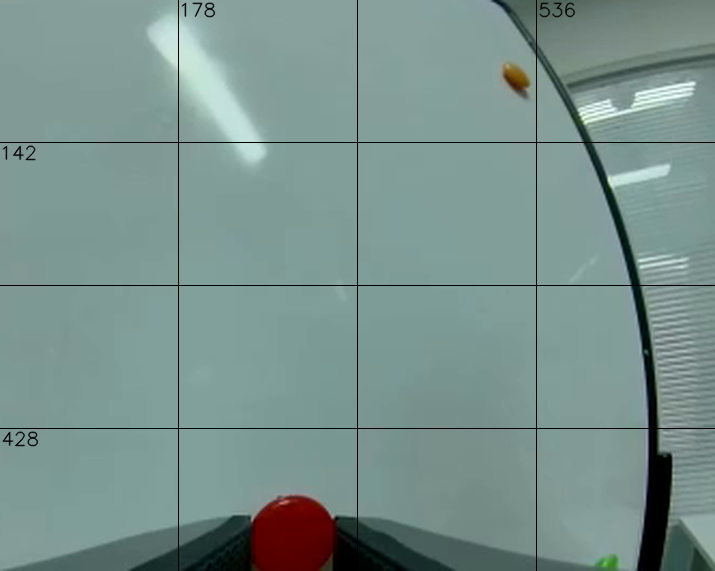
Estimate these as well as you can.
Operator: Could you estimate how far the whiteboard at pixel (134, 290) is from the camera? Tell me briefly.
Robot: Its depth is about 9.4 cm.
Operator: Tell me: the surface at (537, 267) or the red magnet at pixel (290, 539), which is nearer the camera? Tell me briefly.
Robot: Closer: the red magnet at pixel (290, 539)
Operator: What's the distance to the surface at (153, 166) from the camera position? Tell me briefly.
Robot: Maybe 11.3 cm.
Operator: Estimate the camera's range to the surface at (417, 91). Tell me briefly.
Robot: About 20.1 cm from the camera.
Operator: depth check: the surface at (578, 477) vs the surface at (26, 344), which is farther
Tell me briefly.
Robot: The surface at (578, 477) is more distant.
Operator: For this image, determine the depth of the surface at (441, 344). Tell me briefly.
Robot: Estimated at 14.1 cm.
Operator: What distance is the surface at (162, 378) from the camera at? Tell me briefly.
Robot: I'd estimate 8.9 cm.
